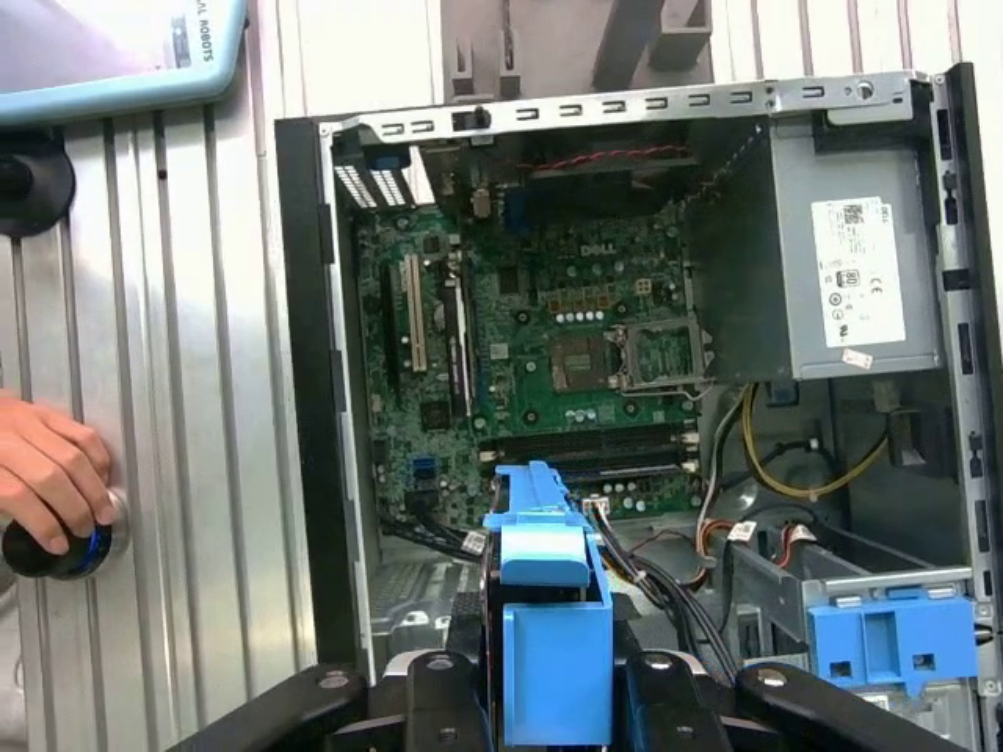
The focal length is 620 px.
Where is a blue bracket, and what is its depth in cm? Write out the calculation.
Pixel: (911, 641)
Opposite edges: (811, 651), (973, 637)
Span in the image = √((973 − 811)² + (651 − 637)²) = 163 px
Physical span ≈ 8.2 cm
Distance = focal length × physical span ÷ span in the image = 620 × 8.2 ÷ 163 = 31.2 cm
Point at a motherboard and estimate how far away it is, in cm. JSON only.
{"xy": [549, 343], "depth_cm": 46.5}
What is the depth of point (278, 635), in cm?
48.2
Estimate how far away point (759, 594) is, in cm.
37.3
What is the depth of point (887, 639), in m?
0.32
